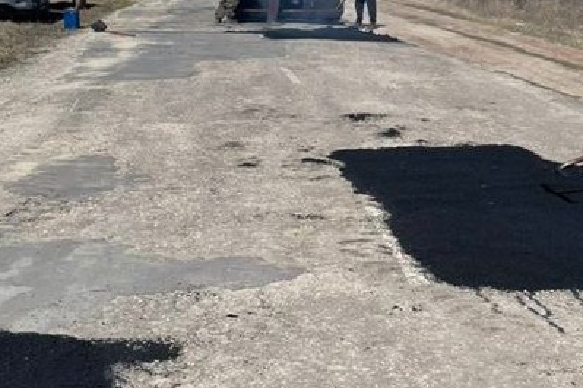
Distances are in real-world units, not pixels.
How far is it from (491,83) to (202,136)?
17.1 ft

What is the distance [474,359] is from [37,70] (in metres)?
11.5

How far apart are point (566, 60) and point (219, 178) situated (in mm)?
11495

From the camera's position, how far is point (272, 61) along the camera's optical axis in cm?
1578

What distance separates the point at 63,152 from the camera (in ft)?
30.2

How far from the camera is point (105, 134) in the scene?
1003cm

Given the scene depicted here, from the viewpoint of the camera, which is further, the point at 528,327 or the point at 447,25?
the point at 447,25

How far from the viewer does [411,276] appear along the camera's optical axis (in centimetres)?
580

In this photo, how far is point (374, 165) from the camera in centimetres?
858

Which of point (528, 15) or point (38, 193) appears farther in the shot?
point (528, 15)

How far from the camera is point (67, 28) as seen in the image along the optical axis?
21742 millimetres

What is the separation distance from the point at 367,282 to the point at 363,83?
7855 mm

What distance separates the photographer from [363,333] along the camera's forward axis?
500 cm

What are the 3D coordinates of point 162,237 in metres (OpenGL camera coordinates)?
(-0.77, -0.26, -6.61)

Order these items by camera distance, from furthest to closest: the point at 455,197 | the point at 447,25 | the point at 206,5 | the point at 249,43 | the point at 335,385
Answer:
1. the point at 206,5
2. the point at 447,25
3. the point at 249,43
4. the point at 455,197
5. the point at 335,385

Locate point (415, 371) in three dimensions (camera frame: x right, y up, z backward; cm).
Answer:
(51, -73, -456)

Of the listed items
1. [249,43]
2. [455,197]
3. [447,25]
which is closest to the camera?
[455,197]

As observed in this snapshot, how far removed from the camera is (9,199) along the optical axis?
24.8 ft

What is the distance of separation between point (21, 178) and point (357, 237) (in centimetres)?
291

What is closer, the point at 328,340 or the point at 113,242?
the point at 328,340

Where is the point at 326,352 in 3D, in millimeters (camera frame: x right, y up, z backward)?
(152, -687, -4779)

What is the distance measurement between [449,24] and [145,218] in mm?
20533

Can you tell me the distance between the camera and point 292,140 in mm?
9745
